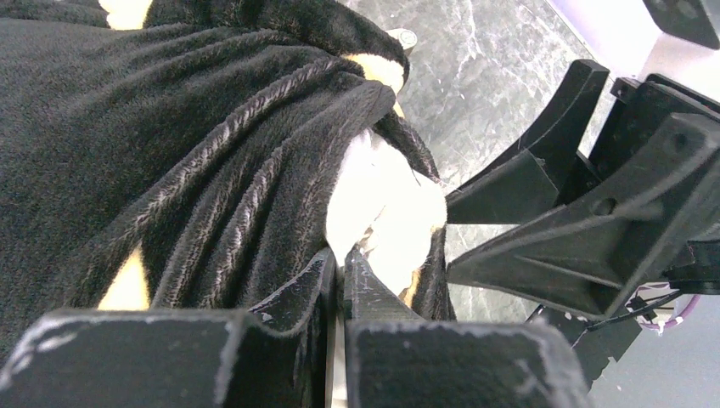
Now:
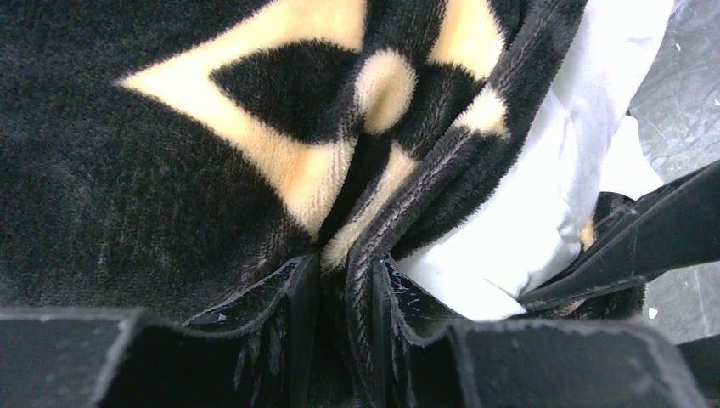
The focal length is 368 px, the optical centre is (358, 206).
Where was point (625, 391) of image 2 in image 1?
on the gripper
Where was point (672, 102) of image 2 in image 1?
[466, 134]
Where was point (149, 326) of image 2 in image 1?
on the gripper
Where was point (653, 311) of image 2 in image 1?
hidden
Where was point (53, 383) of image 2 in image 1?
on the gripper
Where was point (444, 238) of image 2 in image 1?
hidden
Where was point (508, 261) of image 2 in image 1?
hidden
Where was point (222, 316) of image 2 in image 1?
on the gripper
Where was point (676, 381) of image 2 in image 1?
on the gripper
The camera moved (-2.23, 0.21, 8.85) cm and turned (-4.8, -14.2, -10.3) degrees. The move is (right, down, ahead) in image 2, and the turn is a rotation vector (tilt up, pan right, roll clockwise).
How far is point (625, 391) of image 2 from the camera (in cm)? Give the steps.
In image 1: it moves with the camera, so can't triangulate
Estimated depth ~ 3.0 cm
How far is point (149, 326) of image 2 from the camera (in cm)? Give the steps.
In image 1: it moves with the camera, so can't triangulate
Estimated depth ~ 3.7 cm
